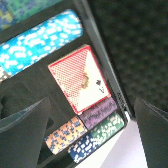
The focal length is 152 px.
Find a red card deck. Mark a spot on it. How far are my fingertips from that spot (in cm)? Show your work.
Where the fingertips would meet: at (91, 101), depth ≈ 14.9 cm
Red card deck: at (78, 77), depth ≈ 23.1 cm
Forward = object depth − fingertip depth = 23.1 − 14.9 = 8.2 cm
Right of the fingertips ≈ -2.1 cm
Down from the fingertips ≈ -2.7 cm
Straight-line distance = √(forward² + right² + down²) = √(8.2² + (-2.1)² + (-2.7)²) = 8.9 cm
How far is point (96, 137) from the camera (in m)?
0.288
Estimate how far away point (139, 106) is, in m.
0.132
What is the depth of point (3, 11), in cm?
16.1
